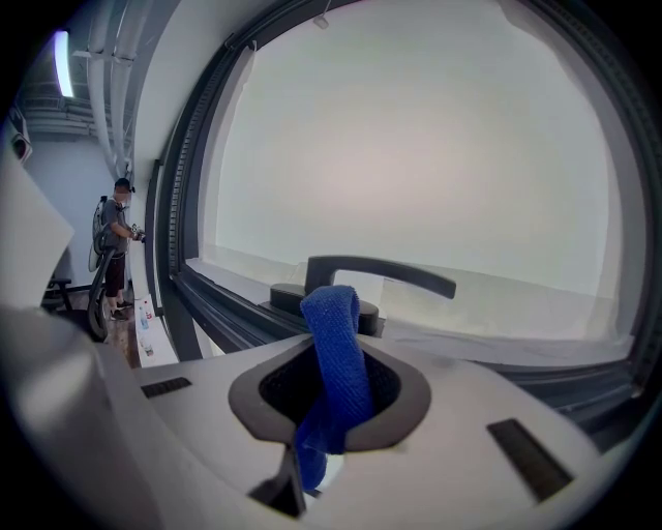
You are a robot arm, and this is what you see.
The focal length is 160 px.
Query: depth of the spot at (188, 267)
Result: 274 mm
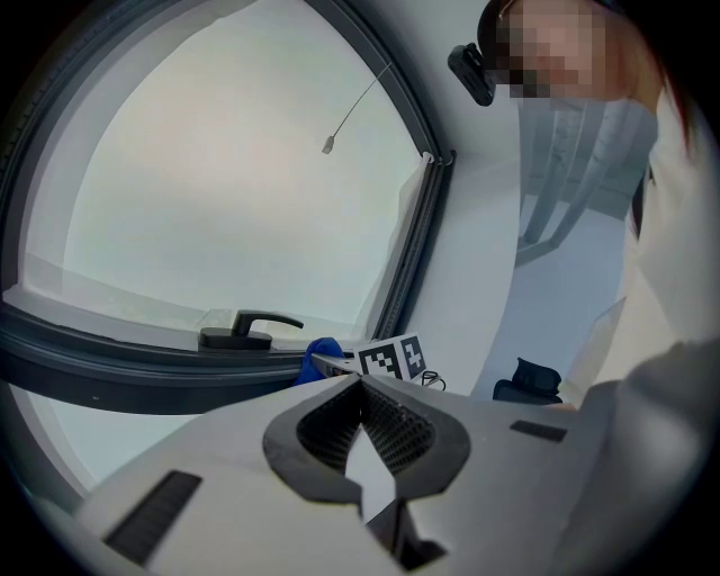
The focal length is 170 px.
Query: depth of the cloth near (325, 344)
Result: 300 mm
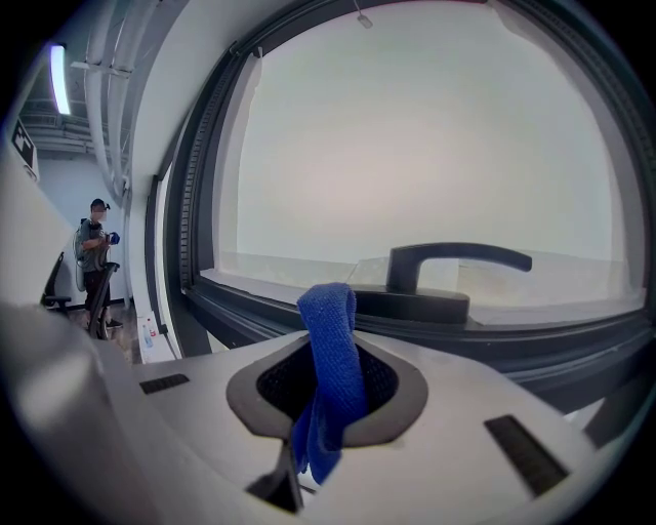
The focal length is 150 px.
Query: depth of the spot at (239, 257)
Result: 278 mm
